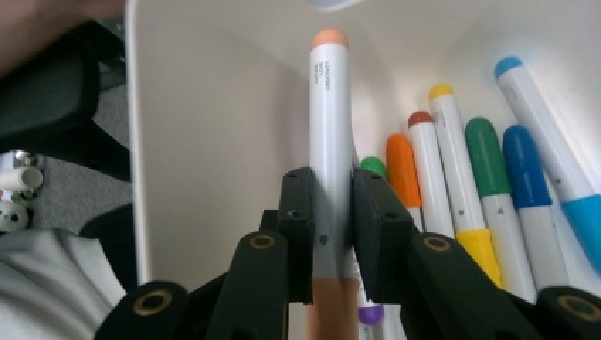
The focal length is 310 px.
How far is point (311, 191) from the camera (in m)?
0.087
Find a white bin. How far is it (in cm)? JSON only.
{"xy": [217, 53], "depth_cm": 12.0}
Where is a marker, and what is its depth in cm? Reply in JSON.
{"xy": [472, 234], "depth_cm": 16.4}
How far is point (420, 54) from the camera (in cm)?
17.9
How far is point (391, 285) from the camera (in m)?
0.075
